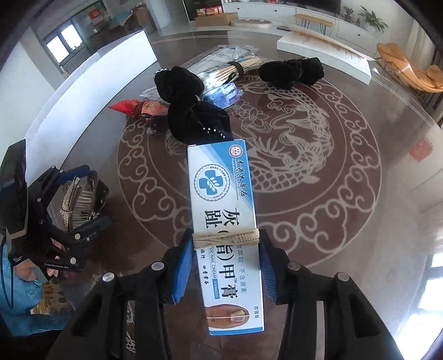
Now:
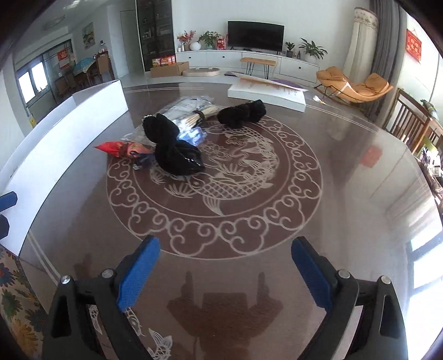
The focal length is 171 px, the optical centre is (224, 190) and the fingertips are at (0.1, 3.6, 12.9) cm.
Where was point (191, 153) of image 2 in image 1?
[214, 120]
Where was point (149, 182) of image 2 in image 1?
[163, 151]
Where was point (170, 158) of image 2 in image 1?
[184, 124]
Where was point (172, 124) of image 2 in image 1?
[194, 79]
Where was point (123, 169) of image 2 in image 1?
[138, 133]
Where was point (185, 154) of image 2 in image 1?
[205, 121]
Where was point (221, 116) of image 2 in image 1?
[263, 71]
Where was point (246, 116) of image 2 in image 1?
[297, 76]
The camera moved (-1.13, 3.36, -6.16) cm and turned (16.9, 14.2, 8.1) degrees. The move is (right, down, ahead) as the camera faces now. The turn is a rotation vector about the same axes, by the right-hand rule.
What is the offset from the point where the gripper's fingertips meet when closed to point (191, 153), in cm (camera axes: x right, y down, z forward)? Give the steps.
In image 1: (214, 120)
Lens distortion: small
Without the rotation = (214, 120) rotated by (-16.9, -14.2, -8.1) degrees = (166, 177)
Shift in x = 166 - 191 = -25 px
Pixels from centre = 166 - 224 = -58 px
Depth = (focal length × move right - pixels from centre × move ahead) / shift = (171 × (-1.13) - (-58) × (-6.16)) / (-25) = (-193.23 - 357.28) / (-25) = -550.51 / (-25) = 22.0 cm
Right of the camera ≈ -4.4 cm
Down from the camera ≈ -4.8 cm
Offset = (right, down, depth) - fingertips = (-4.4, -4.8, 22.0) - (0.1, 3.6, 12.9) = (-4.5, -8.4, 9.1) cm
Between the fingers? no
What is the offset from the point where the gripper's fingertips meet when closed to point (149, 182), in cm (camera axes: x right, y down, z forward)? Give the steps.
In image 1: (163, 151)
Lens distortion: small
Without the rotation = (163, 151) rotated by (-16.9, -14.2, -8.1) degrees = (109, 214)
Shift in x = 109 - 149 = -40 px
Pixels from centre = 109 - 224 = -115 px
Depth = (focal length × move right - pixels from centre × move ahead) / shift = (171 × (-1.13) - (-115) × (-6.16)) / (-40) = (-193.23 - 708.4) / (-40) = -901.63 / (-40) = 22.5 cm
Right of the camera ≈ -10.6 cm
Down from the camera ≈ -1.2 cm
Offset = (right, down, depth) - fingertips = (-10.6, -1.2, 22.5) - (0.1, 3.6, 12.9) = (-10.7, -4.8, 9.6) cm
Between the fingers? no
